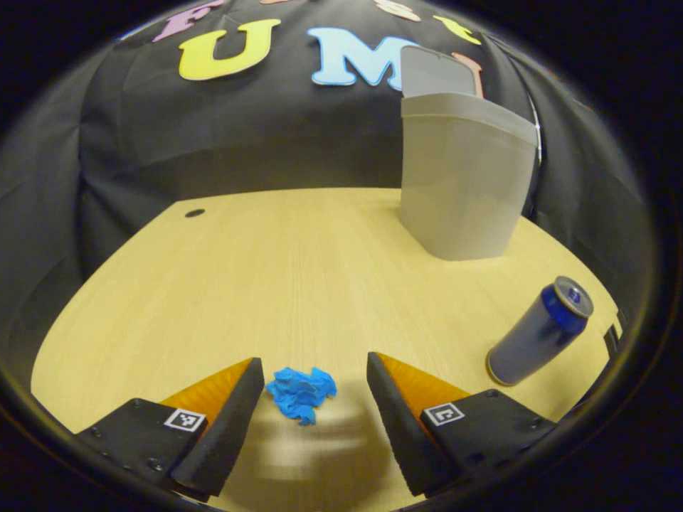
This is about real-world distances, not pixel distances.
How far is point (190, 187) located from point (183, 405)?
76.9cm

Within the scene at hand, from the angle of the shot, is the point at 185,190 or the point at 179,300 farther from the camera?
the point at 185,190

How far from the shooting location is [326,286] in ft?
0.942

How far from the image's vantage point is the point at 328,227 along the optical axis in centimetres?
43.5

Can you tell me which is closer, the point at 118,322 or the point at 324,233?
the point at 118,322

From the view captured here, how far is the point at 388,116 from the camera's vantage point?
57.9 cm

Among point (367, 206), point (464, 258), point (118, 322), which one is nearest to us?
point (118, 322)

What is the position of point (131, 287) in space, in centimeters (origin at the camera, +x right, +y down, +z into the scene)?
(-33.2, 5.8, 24.5)

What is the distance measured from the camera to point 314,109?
0.540 metres

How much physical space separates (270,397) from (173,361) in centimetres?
11.4

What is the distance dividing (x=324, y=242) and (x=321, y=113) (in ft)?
1.582

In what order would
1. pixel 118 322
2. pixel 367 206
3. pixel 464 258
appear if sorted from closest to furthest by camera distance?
pixel 118 322 < pixel 464 258 < pixel 367 206

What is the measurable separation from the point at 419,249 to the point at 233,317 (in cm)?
31.2

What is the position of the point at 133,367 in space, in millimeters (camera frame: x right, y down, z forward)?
(-217, 140, 137)

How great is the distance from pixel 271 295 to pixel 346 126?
23.91 inches

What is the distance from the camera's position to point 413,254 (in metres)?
0.365

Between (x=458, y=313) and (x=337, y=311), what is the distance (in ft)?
0.500

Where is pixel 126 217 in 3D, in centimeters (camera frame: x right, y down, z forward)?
(-84.4, -18.2, 59.0)

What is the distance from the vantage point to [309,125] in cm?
57.0

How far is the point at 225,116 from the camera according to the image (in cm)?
49.4

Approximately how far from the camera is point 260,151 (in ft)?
1.938

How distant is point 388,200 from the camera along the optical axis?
0.599m

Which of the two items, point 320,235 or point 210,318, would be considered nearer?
point 210,318
